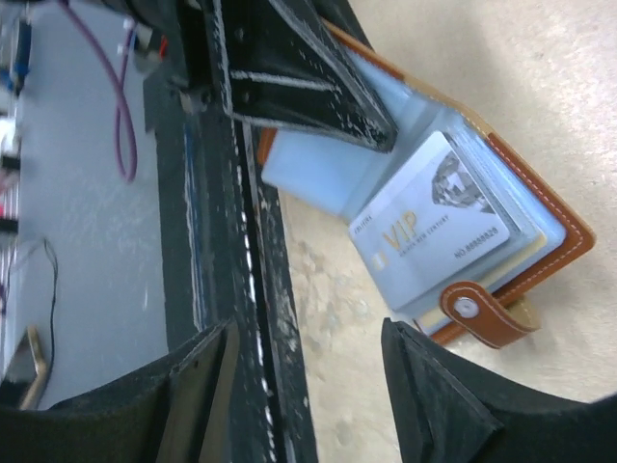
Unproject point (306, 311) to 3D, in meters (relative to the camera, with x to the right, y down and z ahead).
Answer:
(-0.002, 0.054, 0.283)

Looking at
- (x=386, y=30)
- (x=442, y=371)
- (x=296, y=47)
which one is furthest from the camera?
(x=386, y=30)

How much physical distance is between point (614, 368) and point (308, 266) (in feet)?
0.576

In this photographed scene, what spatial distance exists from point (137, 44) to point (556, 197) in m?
0.469

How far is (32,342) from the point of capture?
0.536 metres

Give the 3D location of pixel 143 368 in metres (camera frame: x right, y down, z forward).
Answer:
(-0.036, 0.030, 0.090)

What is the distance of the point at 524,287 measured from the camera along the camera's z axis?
0.162m

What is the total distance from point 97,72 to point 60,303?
29.7cm

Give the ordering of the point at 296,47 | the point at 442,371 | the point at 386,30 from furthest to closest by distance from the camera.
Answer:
1. the point at 386,30
2. the point at 296,47
3. the point at 442,371

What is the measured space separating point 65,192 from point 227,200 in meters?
0.338

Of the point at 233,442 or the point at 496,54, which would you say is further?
the point at 233,442

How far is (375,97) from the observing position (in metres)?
0.181

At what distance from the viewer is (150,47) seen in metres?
0.452

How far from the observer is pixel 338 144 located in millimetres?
209

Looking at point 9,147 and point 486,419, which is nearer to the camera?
point 486,419

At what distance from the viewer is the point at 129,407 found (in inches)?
2.46

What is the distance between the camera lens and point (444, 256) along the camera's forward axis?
17.9 centimetres

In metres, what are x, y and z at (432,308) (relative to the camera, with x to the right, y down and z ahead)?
(0.058, 0.036, 0.194)

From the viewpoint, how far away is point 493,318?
0.162 meters

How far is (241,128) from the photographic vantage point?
1.151ft

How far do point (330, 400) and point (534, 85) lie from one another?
212 millimetres

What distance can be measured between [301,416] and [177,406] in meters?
0.215
